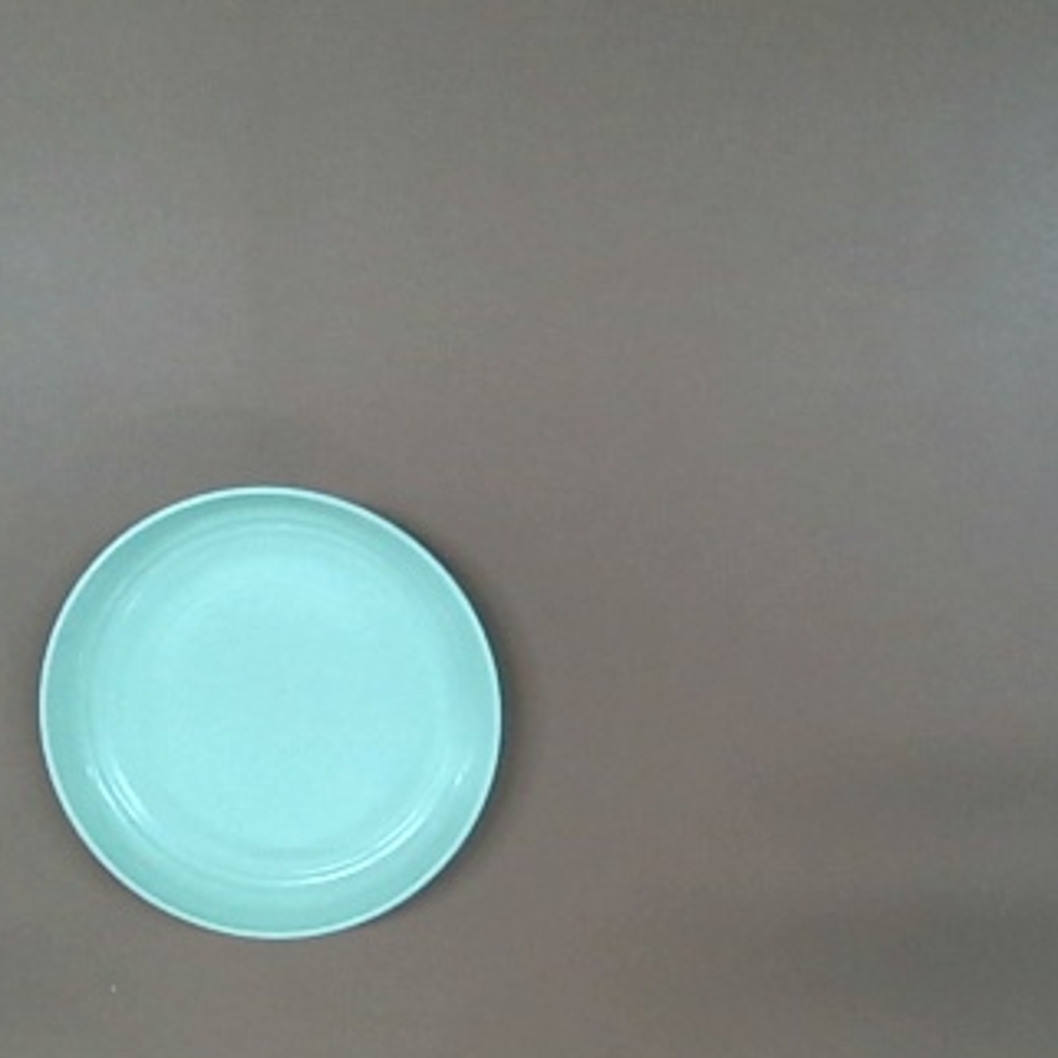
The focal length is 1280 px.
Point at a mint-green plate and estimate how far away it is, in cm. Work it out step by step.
Location: (268, 693)
Edges: (41, 713), (499, 713)
Apparent size = 499 − 41 = 458 px
Real size ≈ 19.8 cm
Distance from the camera = focal length × real size ÷ apparent size = 1280 × 19.8 ÷ 458 = 55.3 cm
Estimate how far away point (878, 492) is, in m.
0.556
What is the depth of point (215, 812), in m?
0.577
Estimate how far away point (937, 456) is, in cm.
55.4
